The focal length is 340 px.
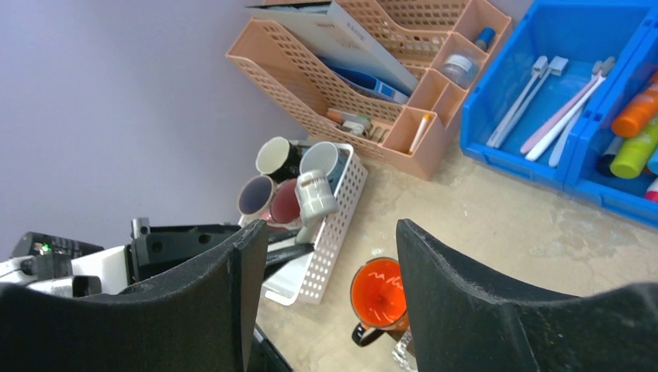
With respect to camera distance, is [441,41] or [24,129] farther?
[441,41]

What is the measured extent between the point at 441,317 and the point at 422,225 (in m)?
0.49

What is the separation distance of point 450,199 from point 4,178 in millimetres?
694

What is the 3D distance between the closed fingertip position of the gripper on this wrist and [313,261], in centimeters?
41.8

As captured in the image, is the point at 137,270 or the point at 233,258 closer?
the point at 233,258

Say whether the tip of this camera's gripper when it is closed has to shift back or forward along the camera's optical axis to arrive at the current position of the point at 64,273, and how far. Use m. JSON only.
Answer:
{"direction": "forward", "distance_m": 0.051}

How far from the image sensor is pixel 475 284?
0.08 meters

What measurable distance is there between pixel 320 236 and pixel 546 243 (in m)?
0.33

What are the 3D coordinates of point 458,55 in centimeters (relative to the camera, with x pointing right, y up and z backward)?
(20.8, 23.0, -56.7)

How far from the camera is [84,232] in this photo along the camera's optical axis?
0.60m

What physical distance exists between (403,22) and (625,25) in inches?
15.90

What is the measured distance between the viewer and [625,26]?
0.44m

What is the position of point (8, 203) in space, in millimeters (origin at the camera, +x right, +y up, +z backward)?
(-509, -19, -519)

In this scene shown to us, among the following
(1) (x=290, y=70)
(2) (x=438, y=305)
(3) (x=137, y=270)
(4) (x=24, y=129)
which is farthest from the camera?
(1) (x=290, y=70)

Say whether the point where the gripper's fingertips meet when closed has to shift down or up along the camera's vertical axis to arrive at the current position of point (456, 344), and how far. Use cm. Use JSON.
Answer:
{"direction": "down", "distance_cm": 2.0}

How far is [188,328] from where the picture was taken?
6.8cm

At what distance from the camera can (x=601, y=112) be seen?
0.38 meters

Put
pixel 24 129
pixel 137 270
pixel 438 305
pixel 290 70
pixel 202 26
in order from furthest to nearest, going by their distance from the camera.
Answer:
pixel 290 70 → pixel 202 26 → pixel 24 129 → pixel 137 270 → pixel 438 305

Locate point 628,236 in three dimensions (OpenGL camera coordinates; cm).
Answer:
(36.1, -5.6, -41.1)

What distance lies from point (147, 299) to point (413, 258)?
0.08 m

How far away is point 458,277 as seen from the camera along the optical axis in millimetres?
82

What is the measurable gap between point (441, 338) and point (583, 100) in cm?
55.3

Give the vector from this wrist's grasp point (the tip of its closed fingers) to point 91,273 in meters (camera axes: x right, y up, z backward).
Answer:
(-0.153, -0.037, -0.062)

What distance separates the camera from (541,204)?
18.77 inches

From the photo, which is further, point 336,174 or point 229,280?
point 336,174

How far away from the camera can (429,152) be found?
1.804 ft

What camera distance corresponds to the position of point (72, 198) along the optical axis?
1.879 ft
